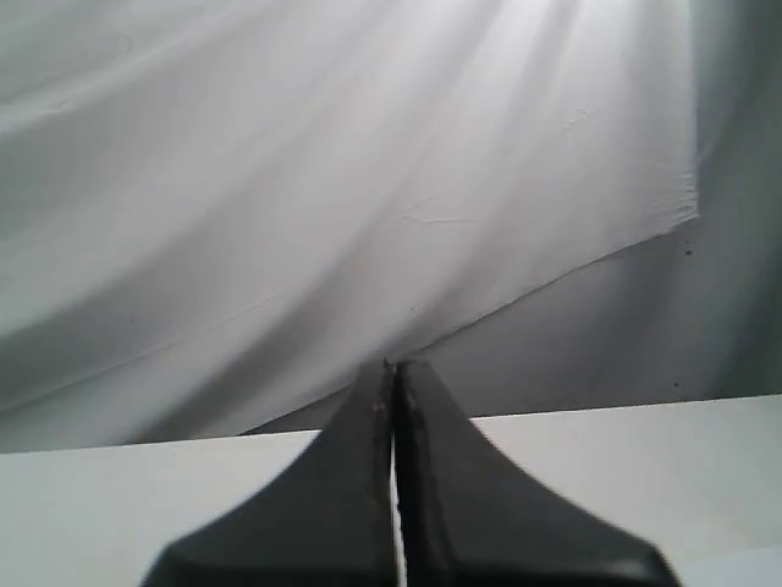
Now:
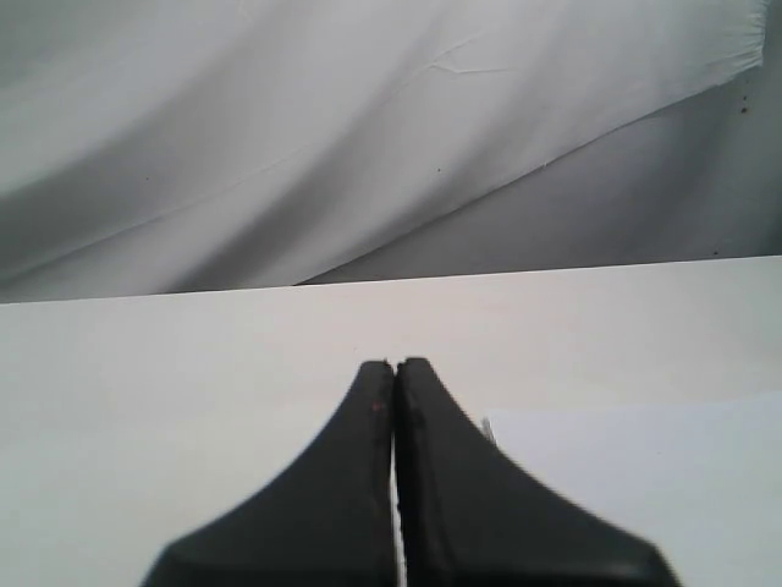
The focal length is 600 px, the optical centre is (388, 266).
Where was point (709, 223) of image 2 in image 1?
[665, 354]
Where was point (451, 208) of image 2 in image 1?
[424, 343]
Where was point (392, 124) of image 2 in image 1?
[369, 267]
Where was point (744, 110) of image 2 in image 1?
[689, 253]
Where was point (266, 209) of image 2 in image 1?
[248, 347]
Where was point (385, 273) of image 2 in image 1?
hidden
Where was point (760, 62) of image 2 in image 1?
[696, 215]
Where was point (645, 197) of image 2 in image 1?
[604, 331]
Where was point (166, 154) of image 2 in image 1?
[155, 297]
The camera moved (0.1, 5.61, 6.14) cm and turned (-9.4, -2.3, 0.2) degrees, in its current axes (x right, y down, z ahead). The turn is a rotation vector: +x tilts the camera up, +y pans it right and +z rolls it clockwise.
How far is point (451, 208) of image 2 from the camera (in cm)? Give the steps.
In image 1: (424, 343)
Lens distortion: small
Corrected for the turn = (424, 343) rotated by (9.4, 2.3, -0.2) degrees = (448, 244)
Shift in y = 244 − 208 = 36 px
Pixels from centre = 244 − 266 = -22 px
Depth = (focal length × move down − pixels from centre × move ahead) / shift = (600 × 5.61 − (-22) × 6.14) / 36 = (3366 − (-135.08)) / 36 = 3501.08 / 36 = 97.3 cm
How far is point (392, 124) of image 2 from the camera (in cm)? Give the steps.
In image 1: (369, 267)
Lens distortion: small
Corrected for the turn = (369, 267) rotated by (9.4, 2.3, -0.2) degrees = (393, 168)
Shift in y = 168 − 124 = 44 px
Pixels from centre = 168 − 266 = -98 px
Depth = (focal length × move down − pixels from centre × move ahead) / shift = (600 × 5.61 − (-98) × 6.14) / 44 = (3366 − (-601.72)) / 44 = 3967.72 / 44 = 90.2 cm
